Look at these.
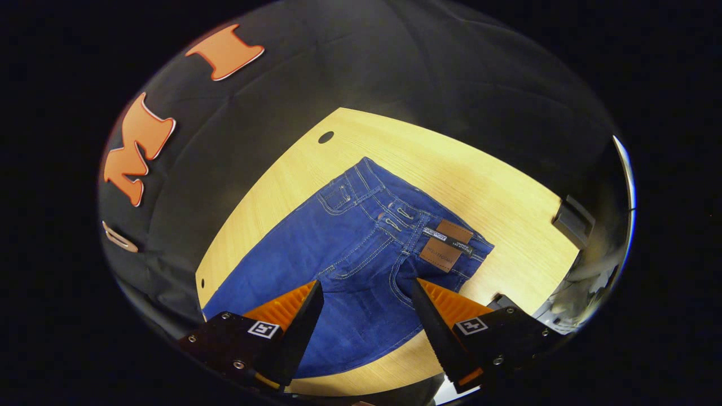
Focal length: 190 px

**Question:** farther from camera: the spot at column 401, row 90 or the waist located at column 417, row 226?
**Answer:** Out of the spot at column 401, row 90 and the waist located at column 417, row 226, the one further from the camera is the spot at column 401, row 90.

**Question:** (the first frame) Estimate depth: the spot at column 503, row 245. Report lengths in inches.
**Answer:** The range from the camera to the spot at column 503, row 245 is 7.0 in.

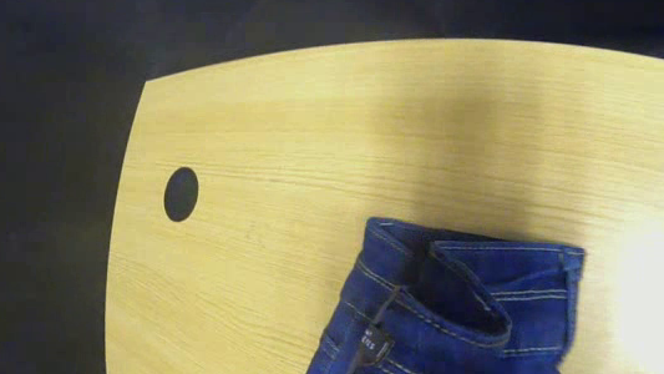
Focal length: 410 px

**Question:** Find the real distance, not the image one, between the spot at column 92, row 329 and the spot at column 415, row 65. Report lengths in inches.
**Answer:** The spot at column 92, row 329 and the spot at column 415, row 65 are 19.3 in apart.

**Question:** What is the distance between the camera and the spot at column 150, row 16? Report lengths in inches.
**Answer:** The spot at column 150, row 16 has a depth from the camera of 16.0 in.

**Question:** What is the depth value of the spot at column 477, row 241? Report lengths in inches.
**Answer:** In this image, the depth of the spot at column 477, row 241 is roughly 8.2 in.

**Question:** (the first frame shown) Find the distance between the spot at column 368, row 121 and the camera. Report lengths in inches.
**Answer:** By my estimate, the spot at column 368, row 121 is 17.5 in from the camera.

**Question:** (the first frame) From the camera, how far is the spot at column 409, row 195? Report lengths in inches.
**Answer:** The z-distance from the camera to the spot at column 409, row 195 is 10.7 in.

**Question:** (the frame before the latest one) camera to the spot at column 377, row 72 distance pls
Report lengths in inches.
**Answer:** The range from the camera to the spot at column 377, row 72 is 18.0 in.

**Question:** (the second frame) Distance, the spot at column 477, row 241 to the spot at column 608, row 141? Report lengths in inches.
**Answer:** The spot at column 477, row 241 and the spot at column 608, row 141 are 4.0 in apart.

